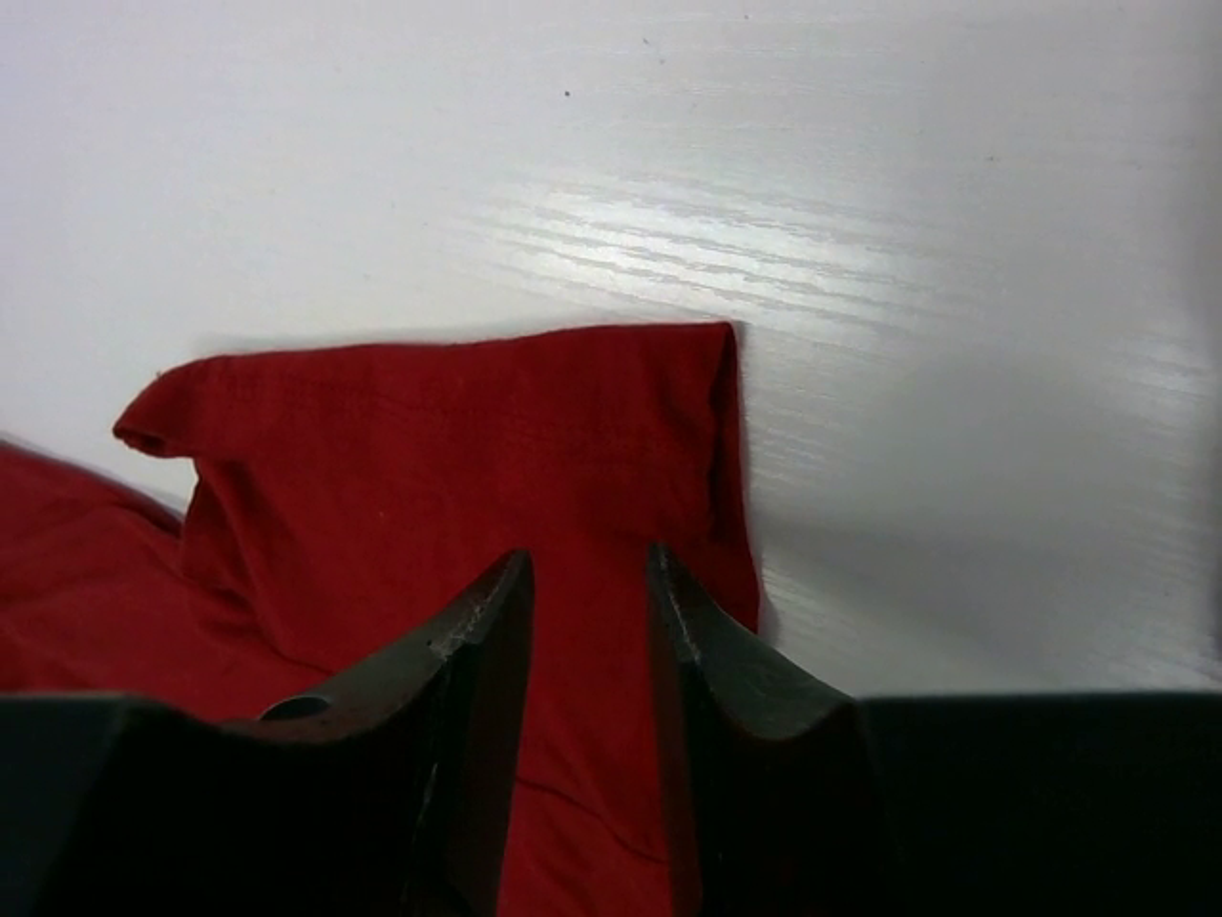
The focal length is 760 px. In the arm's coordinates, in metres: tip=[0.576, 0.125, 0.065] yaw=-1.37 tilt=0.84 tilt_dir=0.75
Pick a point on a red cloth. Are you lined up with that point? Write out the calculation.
Red cloth: at (375, 472)
Going straight down, the gripper lands at: (646, 531)
Gap right in the image ~ -0.082 m
Gap up in the image ~ 0.007 m
Image right, in the arm's axes = (cos(yaw), sin(yaw)) = (cos(-1.37), sin(-1.37)) = (0.199, -0.980)
Image up, in the arm's axes = (-sin(yaw), cos(yaw)) = (0.980, 0.199)
Move = gap right * image right + gap up * image up = -0.082 * (0.199, -0.980) + 0.007 * (0.980, 0.199) = (-0.009, 0.082) m
New position = tip + move = (0.576, 0.125) + (-0.009, 0.082) = (0.567, 0.207) m
Distance to move = sqrt((-0.009)**2 + 0.082**2) = 0.082 m
Lined up (within 0.02 m)? 0.082 >= 0.02, so no
